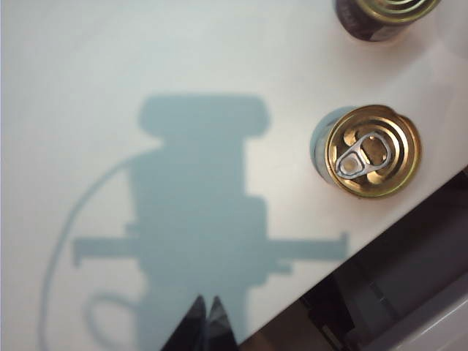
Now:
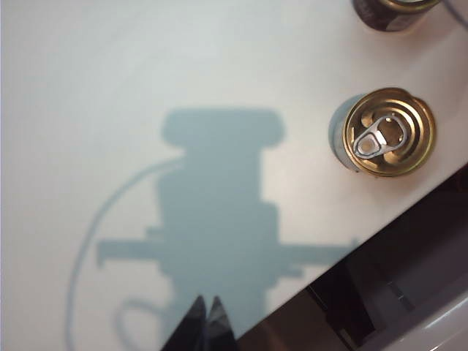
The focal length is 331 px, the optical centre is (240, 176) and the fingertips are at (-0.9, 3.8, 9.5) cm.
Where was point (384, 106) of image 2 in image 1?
[368, 124]
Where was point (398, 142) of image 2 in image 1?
[382, 162]
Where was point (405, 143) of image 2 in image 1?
[389, 163]
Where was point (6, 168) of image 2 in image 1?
out of view
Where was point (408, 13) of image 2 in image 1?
[393, 25]
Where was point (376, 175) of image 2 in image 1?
[358, 196]
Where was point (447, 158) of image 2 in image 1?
[430, 175]
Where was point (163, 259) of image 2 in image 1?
[142, 255]
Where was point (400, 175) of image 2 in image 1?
[383, 196]
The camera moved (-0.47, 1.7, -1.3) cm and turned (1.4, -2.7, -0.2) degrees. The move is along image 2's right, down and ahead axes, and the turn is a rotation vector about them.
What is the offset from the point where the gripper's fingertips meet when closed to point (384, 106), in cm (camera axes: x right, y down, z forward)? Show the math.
Same point in image 1: (368, 124)
Lens distortion: small
Corrected for the turn = (368, 124) rotated by (-1.4, 2.7, 0.2) degrees = (386, 132)
Shift in y = 132 − 106 = 26 px
Pixels from centre = 132 − 176 = -44 px
Depth = (focal length × move down − pixels from centre × move ahead) / shift = (331 × 1.7 − (-44) × (-1.3)) / 26 = (562.7 − 57.2) / 26 = 505.5 / 26 = 19.4 cm
Right of the camera = (x − centre x) × depth / focal length = (384 − 240) × 19.4 / 331 = 8.4 cm
Down from the camera = (y − centre y) × depth / focal length = (106 − 176) × 19.4 / 331 = -4.1 cm
From the fingertips = (right, down, depth) − fingertips = (8.4, -4.1, 19.4) − (-0.9, 3.8, 9.5) = (9.3, -7.9, 9.9) cm
Would closing now pinch that exact spot? no
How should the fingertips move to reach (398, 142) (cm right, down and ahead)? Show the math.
Same point in image 1: (382, 162)
Lens distortion: small
Corrected for the turn = (382, 162) rotated by (-1.4, 2.7, 0.2) degrees = (401, 170)
Shift in y = 170 − 142 = 28 px
Pixels from centre = 170 − 176 = -6 px
Depth = (focal length × move down − pixels from centre × move ahead) / shift = (331 × 1.7 − (-6) × (-1.3)) / 28 = (562.7 − 7.8) / 28 = 554.9 / 28 = 19.8 cm
Right of the camera = (x − centre x) × depth / focal length = (398 − 240) × 19.8 / 331 = 9.5 cm
Down from the camera = (y − centre y) × depth / focal length = (142 − 176) × 19.8 / 331 = -2.0 cm
From the fingertips = (right, down, depth) − fingertips = (9.5, -2.0, 19.8) − (-0.9, 3.8, 9.5) = (10.4, -5.8, 10.3) cm
Would closing now pinch that exact spot? no
